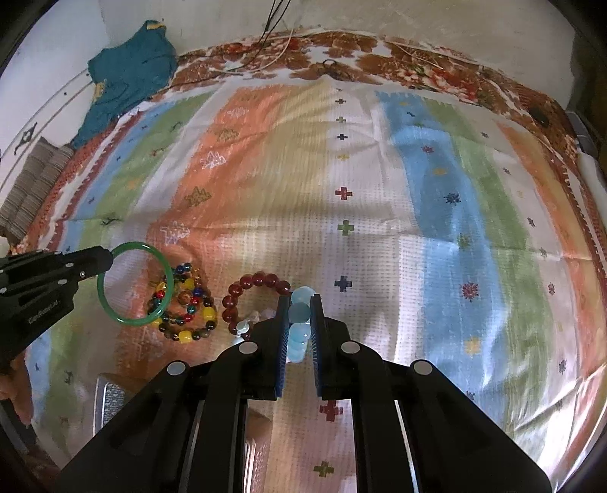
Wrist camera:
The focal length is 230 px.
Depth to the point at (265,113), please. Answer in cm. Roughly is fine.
37
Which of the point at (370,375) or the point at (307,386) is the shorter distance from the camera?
point at (370,375)
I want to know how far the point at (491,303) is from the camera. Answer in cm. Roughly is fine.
19
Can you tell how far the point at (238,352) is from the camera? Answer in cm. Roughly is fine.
7
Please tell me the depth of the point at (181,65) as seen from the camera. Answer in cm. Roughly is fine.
56
